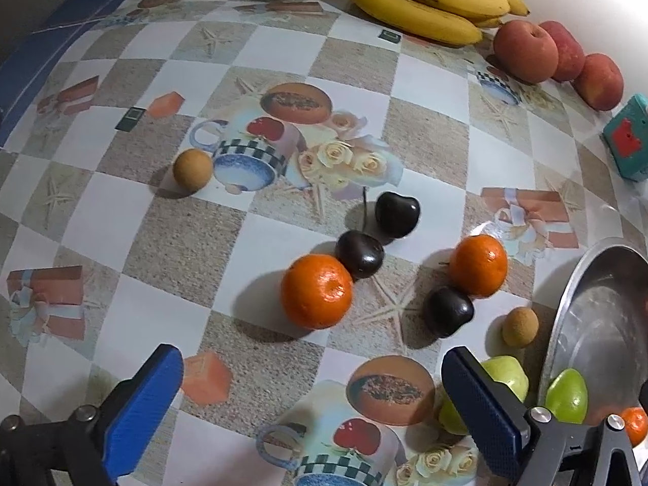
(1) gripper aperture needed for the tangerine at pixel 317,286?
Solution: 3.4 centimetres.
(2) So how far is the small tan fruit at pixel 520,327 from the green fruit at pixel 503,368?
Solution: 3.2 centimetres.
